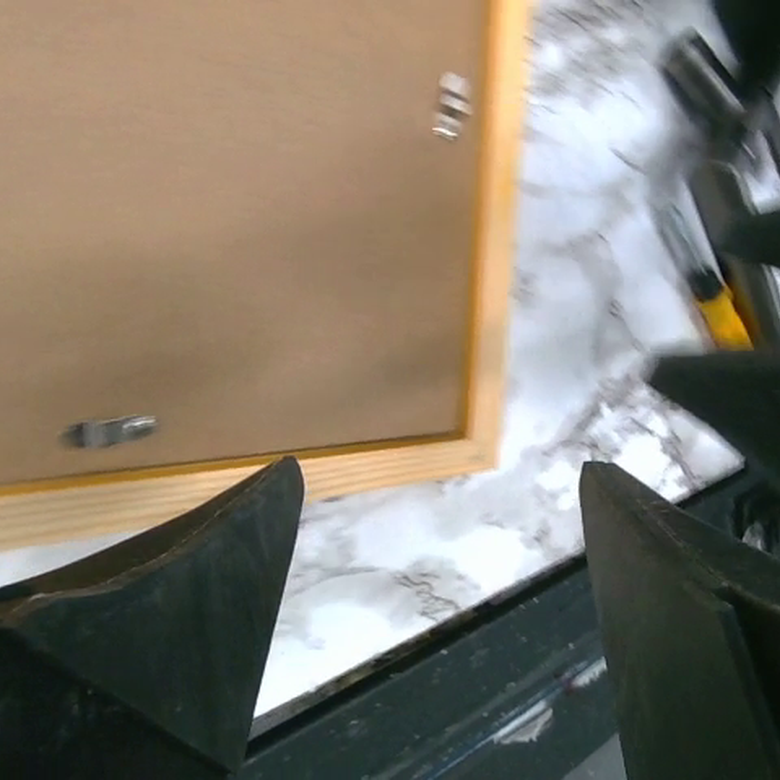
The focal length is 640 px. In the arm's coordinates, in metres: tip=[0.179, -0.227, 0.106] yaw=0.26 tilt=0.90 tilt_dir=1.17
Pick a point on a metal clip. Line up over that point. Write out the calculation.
Metal clip: at (455, 90)
Where the gripper would land: (296, 410)
Gap right in the image ≈ 0.064 m
Gap up in the image ≈ 0.110 m
Image right, in the arm's axes = (cos(yaw), sin(yaw)) = (cos(0.26), sin(0.26)) = (0.966, 0.257)
Image up, in the arm's axes = (-sin(yaw), cos(yaw)) = (-0.257, 0.966)
Move = gap right × image right + gap up × image up = 0.064 × (0.966, 0.257) + 0.110 × (-0.257, 0.966) = (0.034, 0.123) m
New position = tip + move = (0.179, -0.227) + (0.034, 0.123) = (0.213, -0.104) m
Length of the move = √(0.034² + 0.123²) = 0.128 m
Lined up before the move (within 0.02 m)? 0.128 ≥ 0.02, so no
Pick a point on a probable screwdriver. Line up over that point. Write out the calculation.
Probable screwdriver: at (712, 296)
Where the gripper would land: (296, 410)
Gap right in the image ≈ 0.233 m
Gap up in the image ≈ 0.032 m
Image right, in the arm's axes = (cos(yaw), sin(yaw)) = (cos(0.26), sin(0.26)) = (0.966, 0.257)
Image up, in the arm's axes = (-sin(yaw), cos(yaw)) = (-0.257, 0.966)
Move = gap right × image right + gap up × image up = 0.233 × (0.966, 0.257) + 0.032 × (-0.257, 0.966) = (0.217, 0.091) m
New position = tip + move = (0.179, -0.227) + (0.217, 0.091) = (0.396, -0.136) m
Length of the move = √(0.217² + 0.091²) = 0.235 m
Lined up before the move (within 0.02 m)? 0.235 ≥ 0.02, so no
